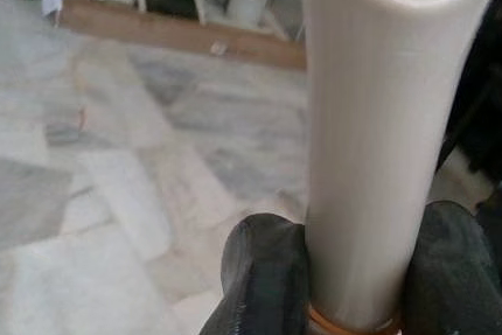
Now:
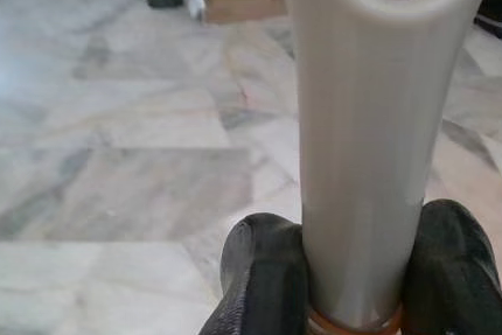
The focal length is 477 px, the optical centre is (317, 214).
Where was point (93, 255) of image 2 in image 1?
out of view
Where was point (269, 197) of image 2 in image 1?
[80, 232]
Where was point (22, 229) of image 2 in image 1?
out of view
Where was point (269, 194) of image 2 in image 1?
[81, 228]
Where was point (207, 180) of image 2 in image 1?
[8, 197]
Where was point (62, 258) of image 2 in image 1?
out of view
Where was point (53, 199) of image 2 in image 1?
out of view
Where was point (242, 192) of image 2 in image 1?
[48, 220]
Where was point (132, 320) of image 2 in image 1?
out of view
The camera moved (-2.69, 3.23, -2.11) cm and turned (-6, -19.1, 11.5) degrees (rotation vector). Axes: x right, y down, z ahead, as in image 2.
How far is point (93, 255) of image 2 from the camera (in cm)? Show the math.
In image 1: out of view, so can't triangulate
Depth by eye ~ 100.1 cm
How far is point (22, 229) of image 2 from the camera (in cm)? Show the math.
In image 1: out of view, so can't triangulate
Depth by eye ~ 104.1 cm
